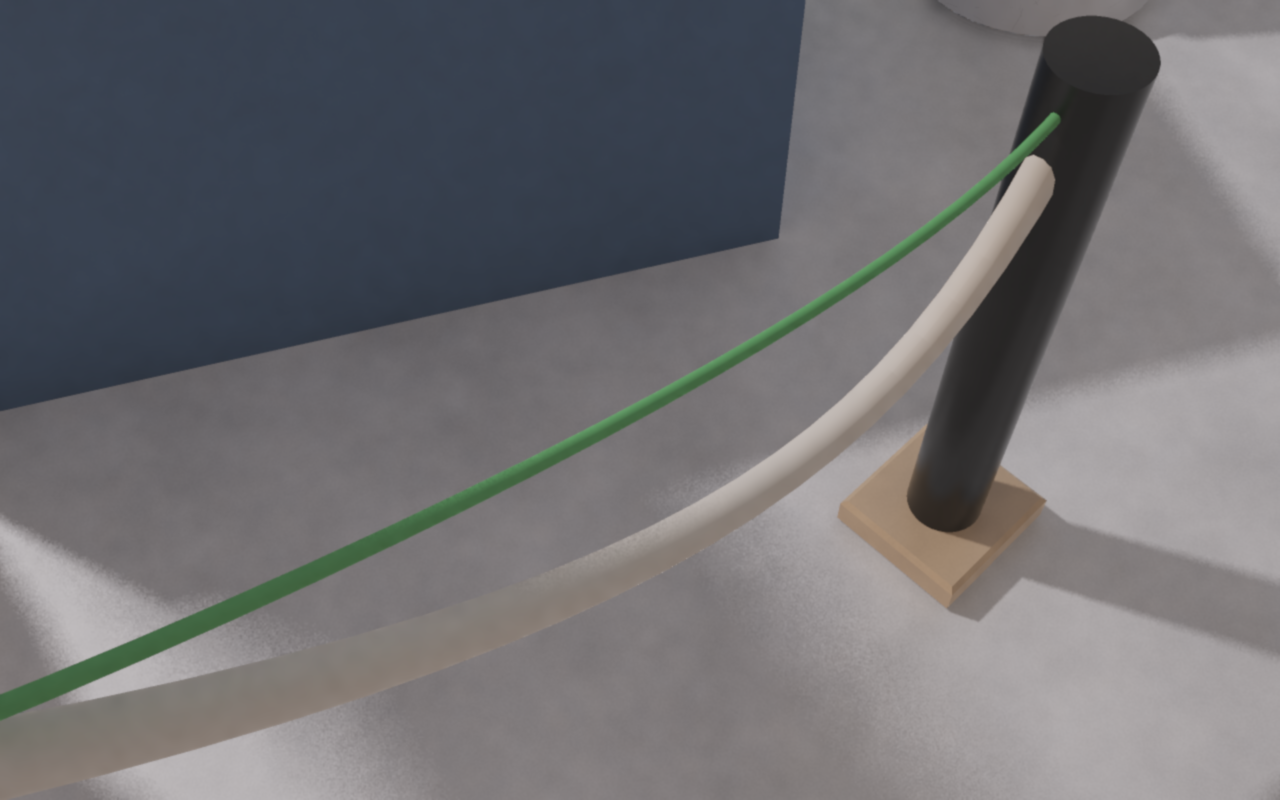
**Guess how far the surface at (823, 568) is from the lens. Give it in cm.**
Roughly 52 cm.

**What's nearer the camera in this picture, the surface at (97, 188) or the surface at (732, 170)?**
The surface at (97, 188), I think.

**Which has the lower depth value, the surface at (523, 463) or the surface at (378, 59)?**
Going with the surface at (523, 463).

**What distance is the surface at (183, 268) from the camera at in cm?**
The surface at (183, 268) sits about 53 cm away.

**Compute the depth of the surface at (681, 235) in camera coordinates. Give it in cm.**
It's roughly 60 cm from the lens.

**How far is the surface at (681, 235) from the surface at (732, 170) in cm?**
4 cm or so.

